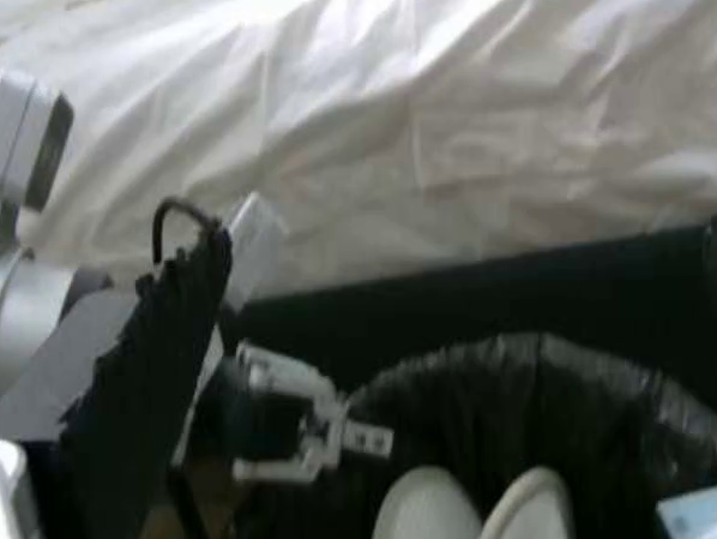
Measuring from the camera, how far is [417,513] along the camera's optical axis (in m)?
0.308

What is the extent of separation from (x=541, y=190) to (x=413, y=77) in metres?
0.134

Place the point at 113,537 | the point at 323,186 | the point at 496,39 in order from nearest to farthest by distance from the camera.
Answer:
the point at 113,537, the point at 496,39, the point at 323,186

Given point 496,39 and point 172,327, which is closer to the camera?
point 172,327

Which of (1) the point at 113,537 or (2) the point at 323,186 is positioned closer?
(1) the point at 113,537

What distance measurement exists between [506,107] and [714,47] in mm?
163

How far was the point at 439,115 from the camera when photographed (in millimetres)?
494

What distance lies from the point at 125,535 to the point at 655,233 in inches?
19.75

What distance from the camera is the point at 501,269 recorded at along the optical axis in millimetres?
553

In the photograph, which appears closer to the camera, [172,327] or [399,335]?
[172,327]

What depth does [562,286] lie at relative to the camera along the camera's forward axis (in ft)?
1.766

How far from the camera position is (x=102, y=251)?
2.062 feet

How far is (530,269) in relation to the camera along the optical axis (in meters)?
0.542

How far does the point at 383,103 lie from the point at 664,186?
24.6 cm

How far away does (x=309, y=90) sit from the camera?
536mm

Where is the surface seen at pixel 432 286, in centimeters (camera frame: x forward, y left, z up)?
(58.8, -7.7, -1.2)

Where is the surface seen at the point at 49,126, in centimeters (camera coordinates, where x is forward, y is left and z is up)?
(27.4, 13.7, 4.8)

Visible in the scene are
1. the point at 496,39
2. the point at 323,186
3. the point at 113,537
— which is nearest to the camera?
the point at 113,537

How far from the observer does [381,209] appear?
0.560 meters

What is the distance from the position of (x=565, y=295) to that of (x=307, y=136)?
0.269m

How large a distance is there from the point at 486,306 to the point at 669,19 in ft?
0.843

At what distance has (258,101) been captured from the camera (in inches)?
22.03

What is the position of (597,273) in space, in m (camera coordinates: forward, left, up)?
(0.522, -0.224, -0.002)
